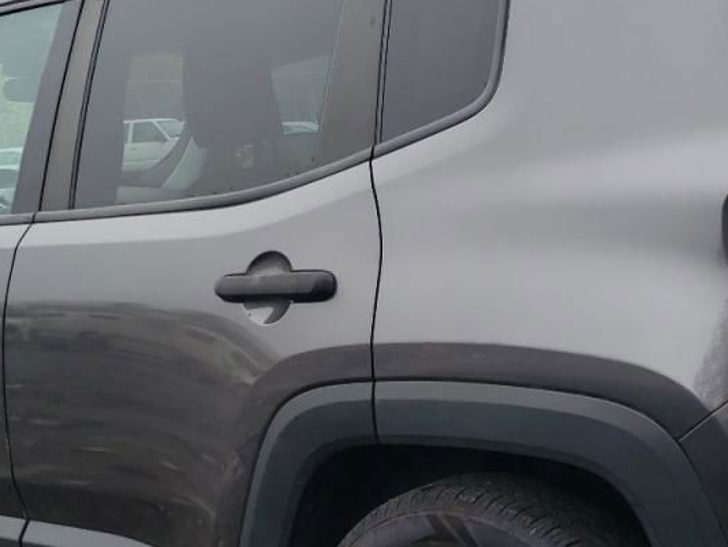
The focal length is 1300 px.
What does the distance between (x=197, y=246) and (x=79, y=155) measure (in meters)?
0.53

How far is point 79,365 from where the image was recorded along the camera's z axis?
2921mm

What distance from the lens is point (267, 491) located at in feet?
8.59

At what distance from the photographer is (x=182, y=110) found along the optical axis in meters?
2.98

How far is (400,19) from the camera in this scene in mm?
2637

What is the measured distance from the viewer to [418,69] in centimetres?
258

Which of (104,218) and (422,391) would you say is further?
(104,218)

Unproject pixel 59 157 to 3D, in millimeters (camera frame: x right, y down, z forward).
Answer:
(-736, -276, 3146)

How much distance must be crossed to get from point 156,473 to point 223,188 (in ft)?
2.10

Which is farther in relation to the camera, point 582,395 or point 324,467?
point 324,467

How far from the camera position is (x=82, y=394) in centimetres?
293

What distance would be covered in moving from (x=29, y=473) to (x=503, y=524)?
1.29m

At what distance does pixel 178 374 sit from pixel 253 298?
266mm

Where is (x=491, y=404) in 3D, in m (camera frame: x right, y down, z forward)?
(0.22, 0.23, 2.30)

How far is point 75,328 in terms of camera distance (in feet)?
9.61

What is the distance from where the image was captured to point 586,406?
219 centimetres

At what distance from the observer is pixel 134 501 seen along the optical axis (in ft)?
9.43

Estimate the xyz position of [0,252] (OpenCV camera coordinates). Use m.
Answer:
(-0.89, -0.05, 3.16)

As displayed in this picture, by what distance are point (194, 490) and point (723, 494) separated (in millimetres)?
1155

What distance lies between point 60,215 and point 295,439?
0.92 m

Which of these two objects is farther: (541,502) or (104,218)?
(104,218)
